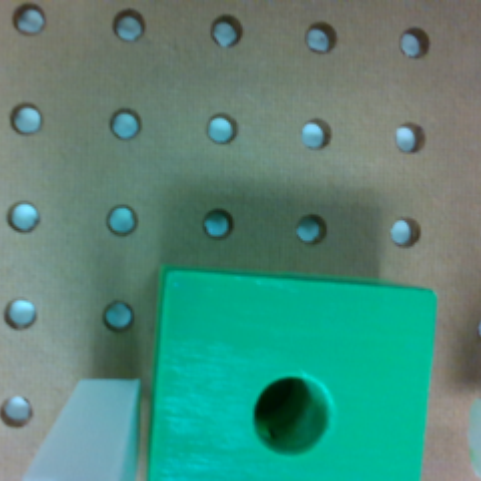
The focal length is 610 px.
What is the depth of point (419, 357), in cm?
13.1
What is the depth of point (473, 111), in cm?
16.5
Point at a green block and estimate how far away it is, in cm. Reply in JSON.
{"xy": [295, 403], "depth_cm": 14.5}
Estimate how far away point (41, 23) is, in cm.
15.7
